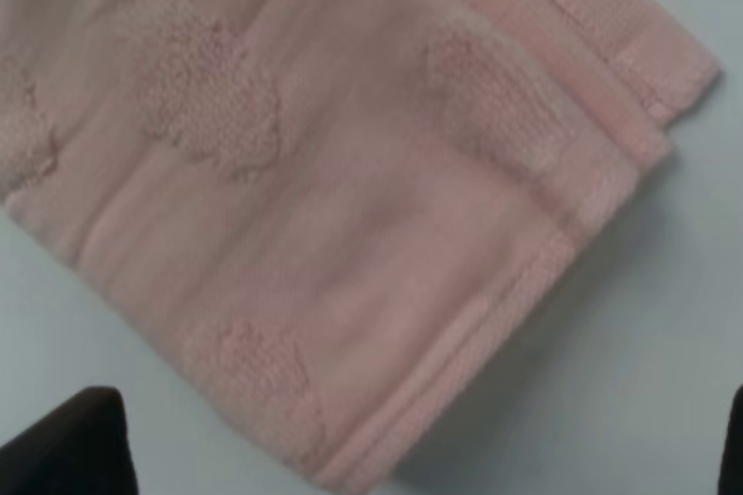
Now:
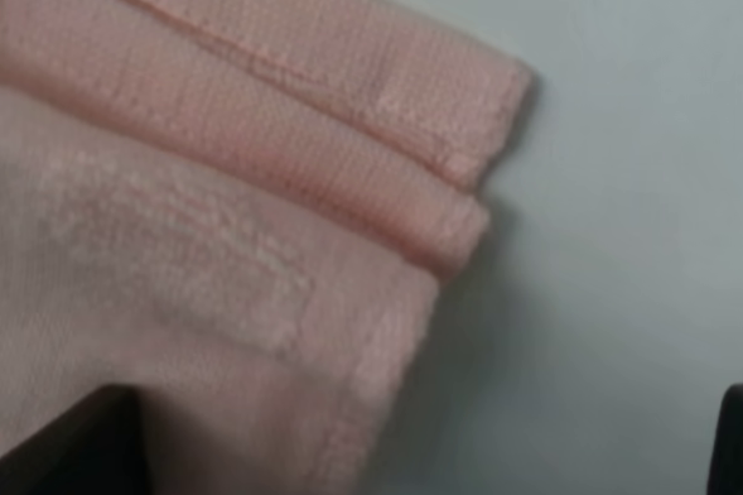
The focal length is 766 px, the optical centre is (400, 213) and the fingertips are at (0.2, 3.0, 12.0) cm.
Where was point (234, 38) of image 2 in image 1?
out of view
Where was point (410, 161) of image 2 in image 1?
[633, 95]
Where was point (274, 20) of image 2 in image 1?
out of view
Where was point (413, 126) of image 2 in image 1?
[637, 76]
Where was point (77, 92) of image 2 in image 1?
out of view
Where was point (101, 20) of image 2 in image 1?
out of view
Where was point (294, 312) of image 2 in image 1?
[559, 150]
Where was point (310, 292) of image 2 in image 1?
[574, 140]
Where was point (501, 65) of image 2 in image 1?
[706, 53]
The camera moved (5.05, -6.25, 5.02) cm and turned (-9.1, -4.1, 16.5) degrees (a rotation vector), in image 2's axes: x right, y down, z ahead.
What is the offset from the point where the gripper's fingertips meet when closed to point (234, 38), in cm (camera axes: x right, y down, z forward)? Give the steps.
In image 1: out of view, so can't triangulate
Estimated depth ≈ 11.4 cm
Right of the camera = (x − centre x) × depth / focal length = (234 − 400) × 11.4 / 766 = -2.5 cm
Down from the camera = (y − centre y) × depth / focal length = (38 − 213) × 11.4 / 766 = -2.6 cm
From the fingertips = (right, down, depth) − fingertips = (-2.5, -2.6, 11.4) − (0.2, 3.0, 12.0) = (-2.7, -5.6, -0.6) cm
If I closed now, would that point be between the fingertips? no
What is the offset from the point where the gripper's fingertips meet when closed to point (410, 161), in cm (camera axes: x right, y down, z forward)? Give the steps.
In image 1: (633, 95)
Lens distortion: small
With the camera's turn undone = (633, 95) rotated by (9.1, 4.1, -16.5) degrees = (641, -112)
Shift in y = -112 − 161 = -273 px
Pixels from centre = -112 − 213 = -325 px
Depth = (focal length × move down − pixels from centre × move ahead) / shift = (766 × (-6.25) − (-325) × 5.02) / (-273) = (-4787.5 − (-1631.5)) / (-273) = -3156 / (-273) = 11.6 cm
Right of the camera = (x − centre x) × depth / focal length = (410 − 400) × 11.6 / 766 = 0.2 cm
Down from the camera = (y − centre y) × depth / focal length = (161 − 213) × 11.6 / 766 = -0.8 cm
From the fingertips = (right, down, depth) − fingertips = (0.2, -0.8, 11.6) − (0.2, 3.0, 12.0) = (0.0, -3.8, -0.4) cm
If I closed now, would that point be between the fingertips? no
